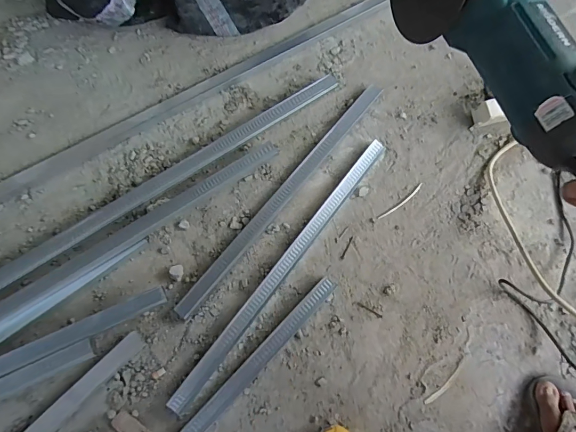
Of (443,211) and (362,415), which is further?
(443,211)

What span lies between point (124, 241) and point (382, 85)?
0.614 meters

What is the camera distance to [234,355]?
63.0 centimetres

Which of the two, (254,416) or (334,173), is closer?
(254,416)

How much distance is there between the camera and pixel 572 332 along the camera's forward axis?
25.24 inches

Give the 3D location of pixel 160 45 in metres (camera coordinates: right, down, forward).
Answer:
(-0.278, -0.375, 0.835)

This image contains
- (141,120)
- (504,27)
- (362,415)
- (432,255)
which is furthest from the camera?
(141,120)

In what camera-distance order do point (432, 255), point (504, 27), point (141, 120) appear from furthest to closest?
point (141, 120) > point (432, 255) > point (504, 27)

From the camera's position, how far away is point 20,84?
0.791 m

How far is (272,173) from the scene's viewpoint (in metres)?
0.740

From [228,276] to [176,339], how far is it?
0.137 meters

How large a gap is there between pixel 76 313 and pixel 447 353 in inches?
25.21

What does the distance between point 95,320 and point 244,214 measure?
0.999ft

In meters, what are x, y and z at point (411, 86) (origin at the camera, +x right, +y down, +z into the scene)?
(0.269, -0.282, 0.814)

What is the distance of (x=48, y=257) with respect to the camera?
2.251 feet

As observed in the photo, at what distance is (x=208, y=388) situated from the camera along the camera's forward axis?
0.614 metres

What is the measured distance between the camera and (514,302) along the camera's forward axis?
2.170 feet

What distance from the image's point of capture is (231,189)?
2.386 feet

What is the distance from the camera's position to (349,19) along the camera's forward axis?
854 millimetres

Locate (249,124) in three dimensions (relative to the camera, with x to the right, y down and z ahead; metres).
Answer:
(-0.078, -0.184, 0.761)

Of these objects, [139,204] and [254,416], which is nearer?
[254,416]

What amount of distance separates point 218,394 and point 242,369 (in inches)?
2.10

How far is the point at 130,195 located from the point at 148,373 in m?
0.319
